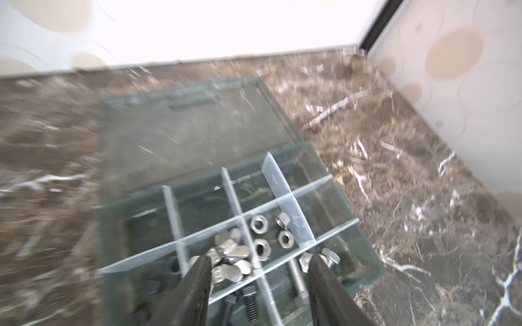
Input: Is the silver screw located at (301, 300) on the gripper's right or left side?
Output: Right.
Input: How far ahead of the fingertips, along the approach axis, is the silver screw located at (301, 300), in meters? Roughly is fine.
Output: 0.07 m.
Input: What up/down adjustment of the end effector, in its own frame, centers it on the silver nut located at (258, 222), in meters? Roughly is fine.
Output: Down by 0.11 m.
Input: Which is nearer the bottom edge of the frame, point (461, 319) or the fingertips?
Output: Point (461, 319).
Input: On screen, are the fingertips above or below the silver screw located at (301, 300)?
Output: Above.
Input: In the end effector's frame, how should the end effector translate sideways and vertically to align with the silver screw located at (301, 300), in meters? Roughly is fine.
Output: Right by 0.05 m / down by 0.15 m.
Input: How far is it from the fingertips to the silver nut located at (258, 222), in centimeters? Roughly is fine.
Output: 18 cm.
